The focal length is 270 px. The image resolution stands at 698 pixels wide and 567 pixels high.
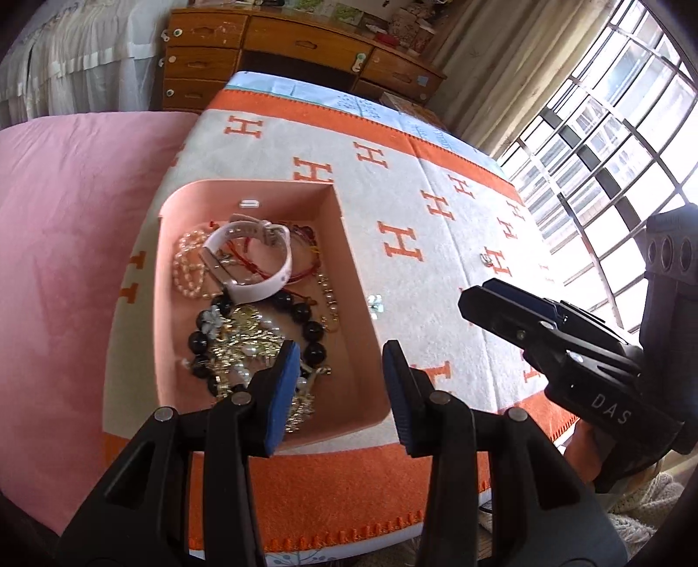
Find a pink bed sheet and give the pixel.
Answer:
(65, 217)

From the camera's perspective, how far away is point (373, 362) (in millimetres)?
158

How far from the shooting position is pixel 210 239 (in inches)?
6.74

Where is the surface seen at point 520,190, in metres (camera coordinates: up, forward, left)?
(0.317, 0.830, -0.687)

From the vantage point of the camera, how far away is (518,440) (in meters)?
0.050

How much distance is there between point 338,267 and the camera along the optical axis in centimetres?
19.8

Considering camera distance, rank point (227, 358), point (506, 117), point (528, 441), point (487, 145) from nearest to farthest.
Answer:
point (528, 441) < point (227, 358) < point (506, 117) < point (487, 145)

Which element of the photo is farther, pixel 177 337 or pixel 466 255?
pixel 466 255

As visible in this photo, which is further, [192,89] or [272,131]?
[192,89]

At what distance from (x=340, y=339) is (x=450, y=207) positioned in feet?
0.866

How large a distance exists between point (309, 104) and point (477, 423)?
0.447m

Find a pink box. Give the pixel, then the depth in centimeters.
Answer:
[349,261], 18.4 centimeters

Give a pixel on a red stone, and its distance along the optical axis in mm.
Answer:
[487, 257], 328 mm

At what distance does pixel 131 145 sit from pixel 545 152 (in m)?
1.223

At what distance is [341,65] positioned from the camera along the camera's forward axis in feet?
2.741

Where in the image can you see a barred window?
(611,130)

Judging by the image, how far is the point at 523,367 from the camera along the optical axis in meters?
0.257

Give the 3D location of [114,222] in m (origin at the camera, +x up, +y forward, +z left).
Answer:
(0.075, 0.285, 0.340)

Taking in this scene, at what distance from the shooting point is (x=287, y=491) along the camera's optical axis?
0.128 meters

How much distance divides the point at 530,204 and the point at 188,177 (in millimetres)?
1027

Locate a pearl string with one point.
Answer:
[188, 266]

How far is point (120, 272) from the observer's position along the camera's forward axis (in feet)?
0.865

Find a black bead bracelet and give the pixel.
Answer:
(305,327)
